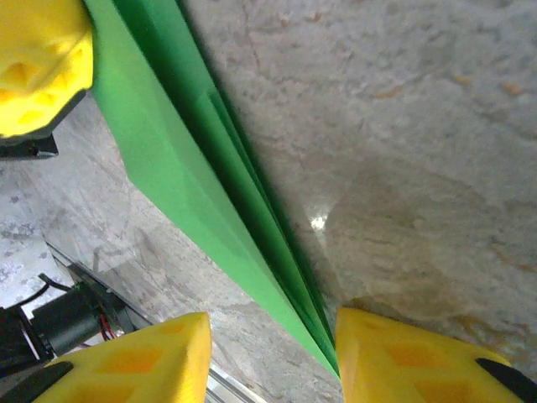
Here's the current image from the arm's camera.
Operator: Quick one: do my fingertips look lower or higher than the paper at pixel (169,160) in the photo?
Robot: lower
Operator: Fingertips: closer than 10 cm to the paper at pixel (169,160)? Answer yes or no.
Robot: yes
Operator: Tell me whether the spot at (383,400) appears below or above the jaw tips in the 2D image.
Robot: below
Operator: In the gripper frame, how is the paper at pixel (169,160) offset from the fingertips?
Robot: 4.0 cm to the left, then 3.2 cm up, then 5.3 cm forward
